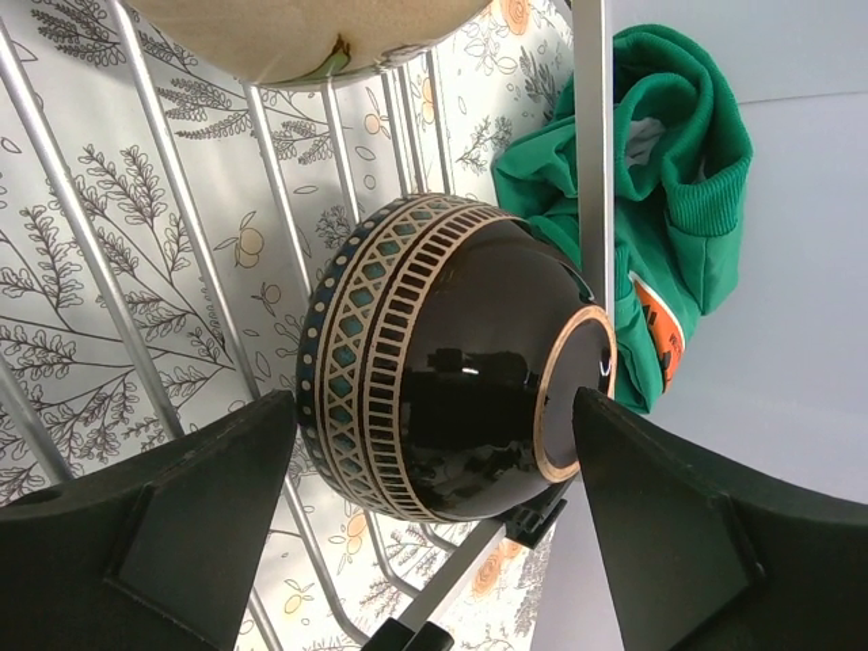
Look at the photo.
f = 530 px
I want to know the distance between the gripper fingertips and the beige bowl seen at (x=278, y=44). Approximately 9.3 cm
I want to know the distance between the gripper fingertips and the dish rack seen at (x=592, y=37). Approximately 11.4 cm
